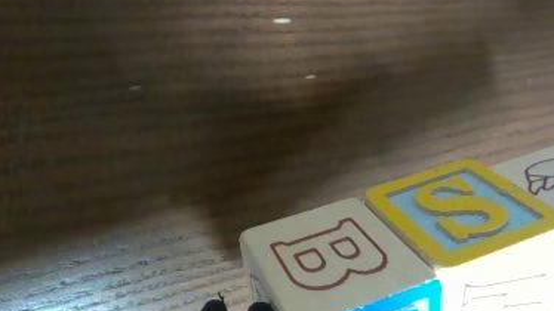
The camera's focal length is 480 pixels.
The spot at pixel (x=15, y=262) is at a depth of 10.1 centimeters.
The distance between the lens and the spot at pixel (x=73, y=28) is 10.2 centimeters.
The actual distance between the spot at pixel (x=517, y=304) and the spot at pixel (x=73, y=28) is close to 10.9 centimeters.
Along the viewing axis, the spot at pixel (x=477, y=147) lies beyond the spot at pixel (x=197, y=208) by 6.0 centimeters.
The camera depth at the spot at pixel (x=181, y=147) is 11.9 centimeters.
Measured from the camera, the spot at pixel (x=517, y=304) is 10.0 centimeters away.
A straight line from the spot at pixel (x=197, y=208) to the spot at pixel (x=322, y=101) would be 4.8 centimeters long.
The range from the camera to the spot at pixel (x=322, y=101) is 14.2 centimeters.
